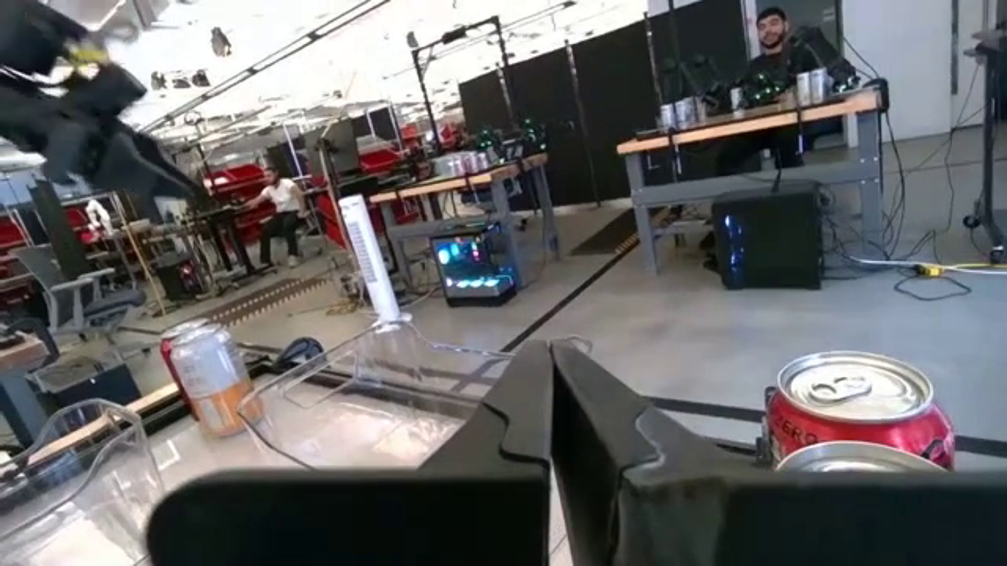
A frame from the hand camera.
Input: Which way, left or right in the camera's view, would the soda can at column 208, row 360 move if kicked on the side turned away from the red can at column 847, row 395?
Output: right
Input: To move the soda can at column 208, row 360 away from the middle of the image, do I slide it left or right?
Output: left
